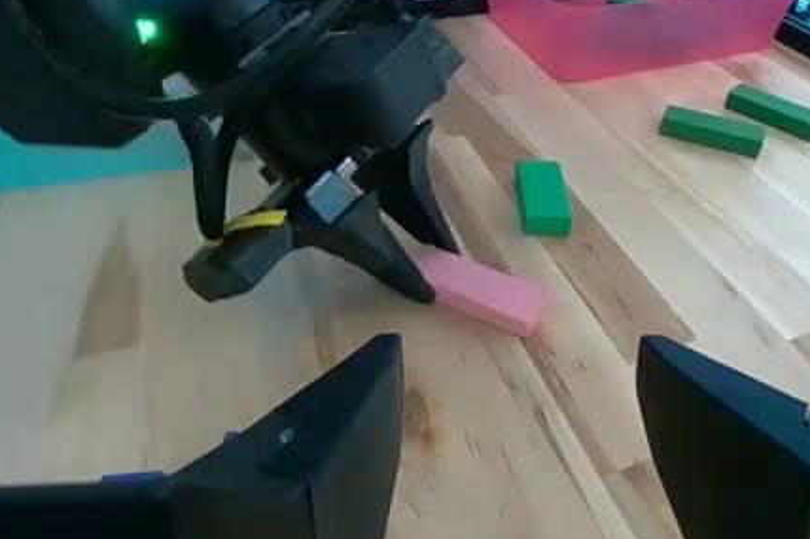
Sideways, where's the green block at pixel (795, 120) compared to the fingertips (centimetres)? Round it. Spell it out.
twenty-three centimetres to the right
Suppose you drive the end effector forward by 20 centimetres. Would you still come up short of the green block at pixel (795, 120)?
yes
